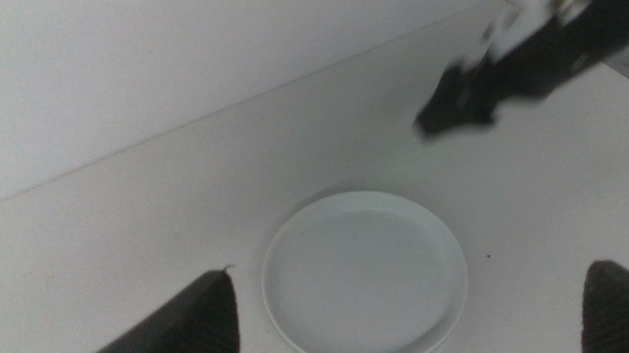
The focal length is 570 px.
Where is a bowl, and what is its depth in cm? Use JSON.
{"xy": [365, 276], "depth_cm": 54.8}
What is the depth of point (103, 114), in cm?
59.3
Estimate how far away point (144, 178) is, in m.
0.62
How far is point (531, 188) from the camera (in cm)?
63.6
